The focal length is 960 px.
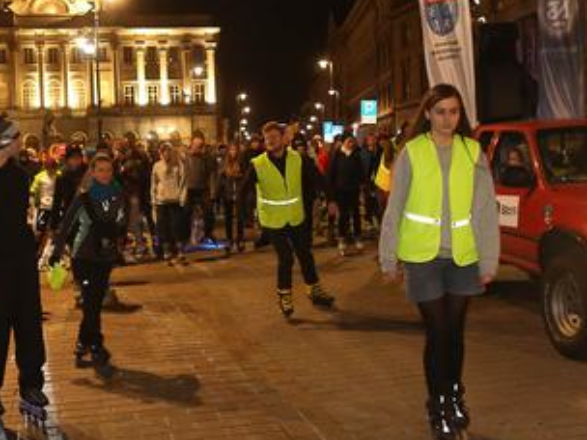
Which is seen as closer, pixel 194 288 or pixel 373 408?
pixel 373 408

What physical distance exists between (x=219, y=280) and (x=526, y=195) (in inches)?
209

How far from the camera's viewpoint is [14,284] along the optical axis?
5.83m

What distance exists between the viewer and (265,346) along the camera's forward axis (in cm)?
841

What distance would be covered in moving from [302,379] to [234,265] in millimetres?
7227

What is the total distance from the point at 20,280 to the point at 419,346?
3665mm

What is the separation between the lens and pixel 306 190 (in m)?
10.6

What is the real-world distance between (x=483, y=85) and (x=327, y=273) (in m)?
3.57

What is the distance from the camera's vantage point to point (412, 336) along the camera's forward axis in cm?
861

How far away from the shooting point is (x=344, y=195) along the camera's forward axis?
16391 mm

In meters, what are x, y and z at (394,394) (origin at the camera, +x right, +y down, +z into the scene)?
(0.69, 1.19, 6.65)

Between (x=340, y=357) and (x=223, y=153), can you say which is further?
(x=223, y=153)

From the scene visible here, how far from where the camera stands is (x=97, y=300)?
25.4ft

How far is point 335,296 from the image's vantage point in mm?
11005

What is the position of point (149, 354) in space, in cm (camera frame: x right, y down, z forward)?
(-123, 115, 821)

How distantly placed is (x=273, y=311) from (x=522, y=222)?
2913mm

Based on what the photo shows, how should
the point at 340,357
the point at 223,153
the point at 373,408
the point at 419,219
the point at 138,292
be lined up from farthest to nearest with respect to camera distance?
the point at 223,153 > the point at 138,292 > the point at 340,357 > the point at 373,408 > the point at 419,219

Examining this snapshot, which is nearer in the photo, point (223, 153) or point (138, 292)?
point (138, 292)

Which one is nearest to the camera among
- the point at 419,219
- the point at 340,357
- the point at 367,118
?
the point at 419,219

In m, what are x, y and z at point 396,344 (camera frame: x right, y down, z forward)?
(0.88, 1.06, 8.31)

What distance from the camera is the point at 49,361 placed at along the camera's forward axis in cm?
801

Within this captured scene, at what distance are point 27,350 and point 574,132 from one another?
16.9ft

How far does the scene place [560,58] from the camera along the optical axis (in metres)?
14.0
